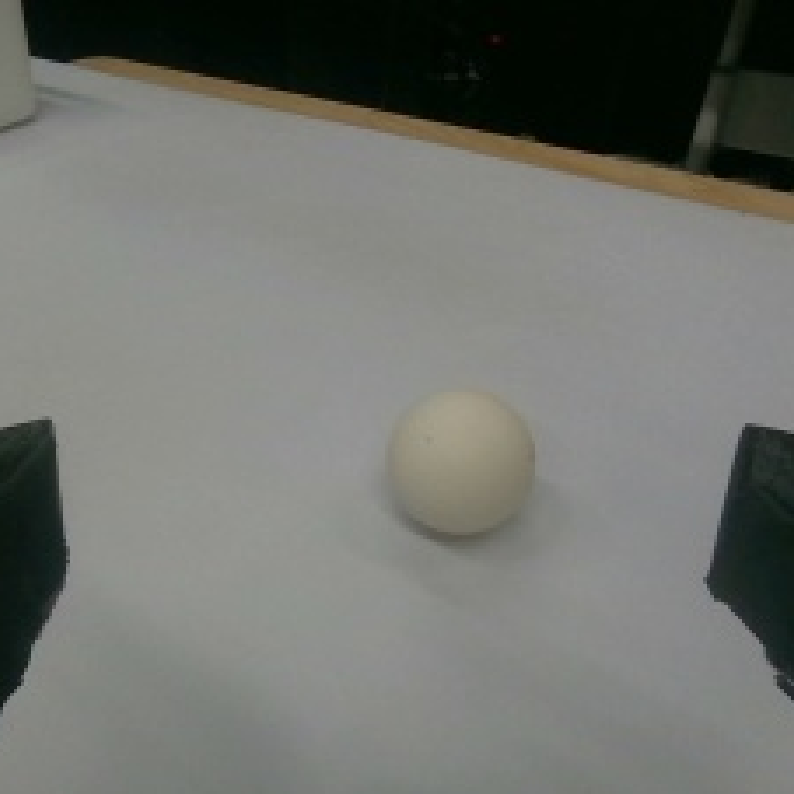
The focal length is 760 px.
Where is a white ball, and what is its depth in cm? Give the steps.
Position in the image: (463, 449)
Edges: (390, 463), (533, 463)
Size in pixels = 533 - 390 = 143 px
Physical size ≈ 3.8 cm
Distance = focal length × physical size / size in pixels = 760 × 3.8 / 143 = 20.2 cm
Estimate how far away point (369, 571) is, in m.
0.209
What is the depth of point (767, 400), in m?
0.267
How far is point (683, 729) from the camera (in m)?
0.172
